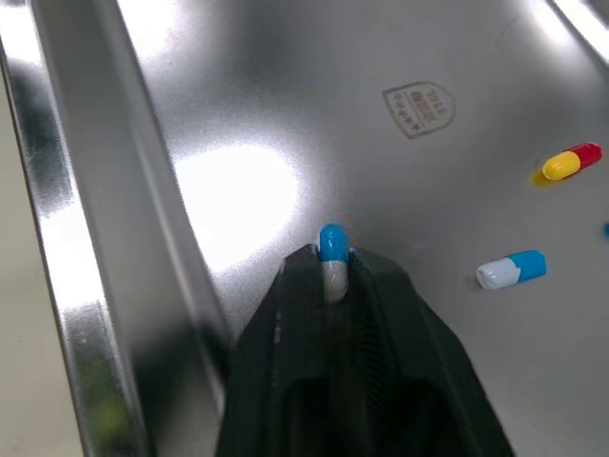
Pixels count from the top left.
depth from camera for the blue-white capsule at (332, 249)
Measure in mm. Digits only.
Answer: 100
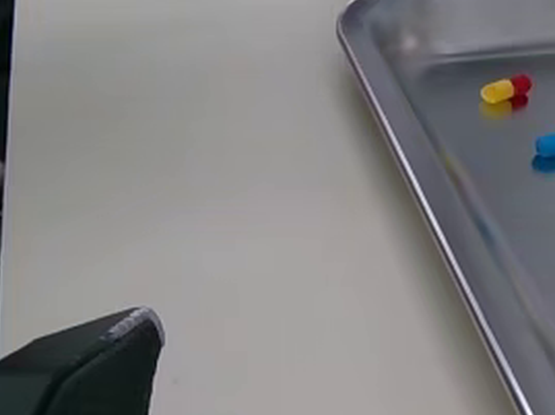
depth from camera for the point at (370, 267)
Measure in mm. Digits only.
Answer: 232
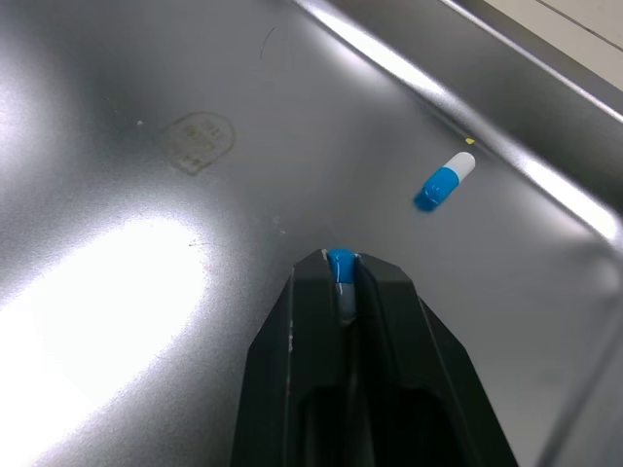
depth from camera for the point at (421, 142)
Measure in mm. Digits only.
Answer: 130
